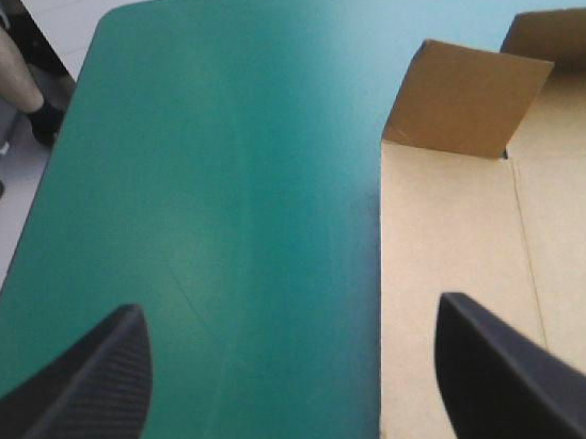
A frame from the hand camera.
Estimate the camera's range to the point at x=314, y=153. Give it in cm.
Depth: 43.2 cm.
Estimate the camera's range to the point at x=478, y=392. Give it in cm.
Depth: 9.9 cm.
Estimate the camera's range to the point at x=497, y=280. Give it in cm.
Depth: 34.1 cm.
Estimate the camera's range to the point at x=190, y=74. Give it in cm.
Depth: 51.9 cm.
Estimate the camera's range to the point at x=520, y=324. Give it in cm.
Depth: 32.4 cm.
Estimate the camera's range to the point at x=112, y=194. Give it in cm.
Depth: 44.3 cm.
